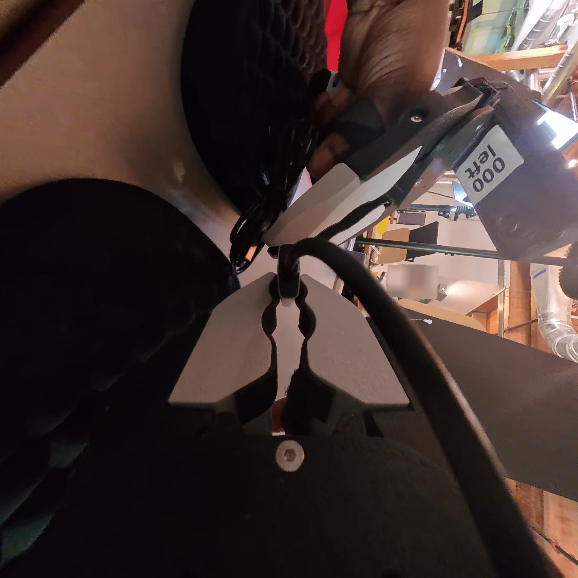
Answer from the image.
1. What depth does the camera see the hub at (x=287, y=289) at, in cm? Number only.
10.7
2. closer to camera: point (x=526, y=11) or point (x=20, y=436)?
point (x=20, y=436)
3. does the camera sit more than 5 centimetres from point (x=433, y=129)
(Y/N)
Y
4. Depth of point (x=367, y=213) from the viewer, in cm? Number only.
15.5
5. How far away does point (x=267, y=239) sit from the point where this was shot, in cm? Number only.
12.9
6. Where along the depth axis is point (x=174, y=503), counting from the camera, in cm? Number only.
4.3
